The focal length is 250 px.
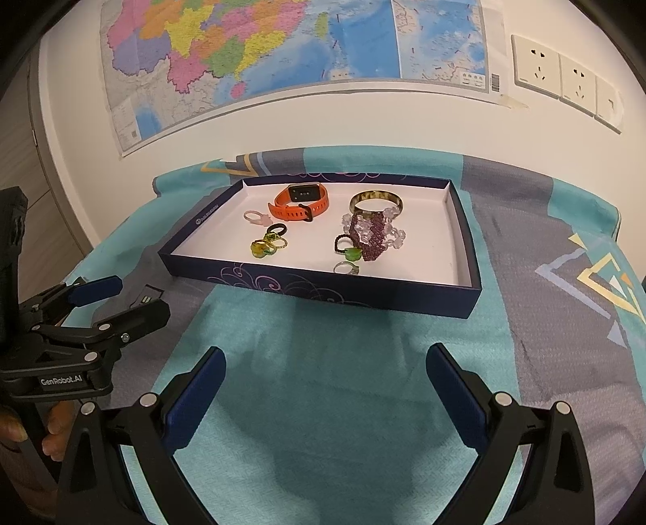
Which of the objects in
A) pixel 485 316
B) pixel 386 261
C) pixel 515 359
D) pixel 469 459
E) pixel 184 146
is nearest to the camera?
pixel 469 459

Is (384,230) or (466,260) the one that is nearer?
(466,260)

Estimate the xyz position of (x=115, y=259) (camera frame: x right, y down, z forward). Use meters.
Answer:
(-0.341, -0.032, 0.295)

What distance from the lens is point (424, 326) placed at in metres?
0.16

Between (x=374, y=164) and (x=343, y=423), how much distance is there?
0.35 meters

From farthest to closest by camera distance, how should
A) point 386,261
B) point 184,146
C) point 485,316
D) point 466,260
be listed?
point 184,146 → point 386,261 → point 466,260 → point 485,316

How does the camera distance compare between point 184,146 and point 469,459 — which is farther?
point 184,146

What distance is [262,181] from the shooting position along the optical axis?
337 mm

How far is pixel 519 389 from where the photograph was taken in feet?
0.36

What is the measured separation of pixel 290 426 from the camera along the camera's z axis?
12.3 centimetres

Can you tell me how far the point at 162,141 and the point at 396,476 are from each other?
707 mm

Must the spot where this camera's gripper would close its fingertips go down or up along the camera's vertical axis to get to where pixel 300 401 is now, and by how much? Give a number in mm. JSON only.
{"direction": "down", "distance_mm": 36}

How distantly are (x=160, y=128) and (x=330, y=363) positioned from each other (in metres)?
0.63

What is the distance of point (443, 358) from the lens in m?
0.09

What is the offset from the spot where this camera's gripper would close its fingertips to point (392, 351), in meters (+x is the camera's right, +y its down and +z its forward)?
(0.042, 0.010, 0.021)

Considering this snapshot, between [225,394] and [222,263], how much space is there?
105mm

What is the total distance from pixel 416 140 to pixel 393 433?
14.69 inches

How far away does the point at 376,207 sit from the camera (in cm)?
27.9

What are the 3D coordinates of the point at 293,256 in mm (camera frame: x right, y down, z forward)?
(-30, -22, 232)

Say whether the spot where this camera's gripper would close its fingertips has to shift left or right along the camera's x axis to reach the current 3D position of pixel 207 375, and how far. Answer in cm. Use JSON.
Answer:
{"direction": "left", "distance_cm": 4.9}

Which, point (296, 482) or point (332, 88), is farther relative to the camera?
point (332, 88)

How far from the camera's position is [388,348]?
15.2 cm

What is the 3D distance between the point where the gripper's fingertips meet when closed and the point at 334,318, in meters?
0.05

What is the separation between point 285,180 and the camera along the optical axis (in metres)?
0.33

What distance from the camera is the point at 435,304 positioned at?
15.5 centimetres

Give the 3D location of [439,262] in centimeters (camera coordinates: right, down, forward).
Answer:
(10.2, -1.5, 20.2)

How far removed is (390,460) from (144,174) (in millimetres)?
804
